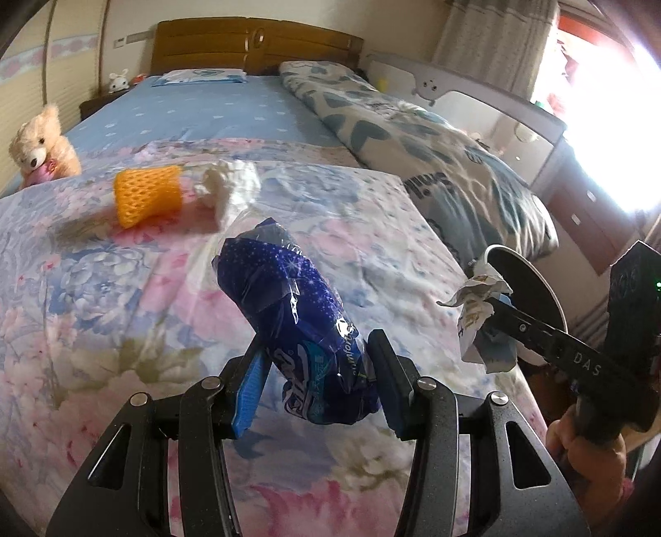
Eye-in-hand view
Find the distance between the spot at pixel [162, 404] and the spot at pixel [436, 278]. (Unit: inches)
11.0
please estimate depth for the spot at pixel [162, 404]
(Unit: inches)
2.7
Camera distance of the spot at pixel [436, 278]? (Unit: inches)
10.6
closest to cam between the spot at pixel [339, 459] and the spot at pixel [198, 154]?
spot at pixel [339, 459]
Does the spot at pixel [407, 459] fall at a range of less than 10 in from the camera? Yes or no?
Yes.
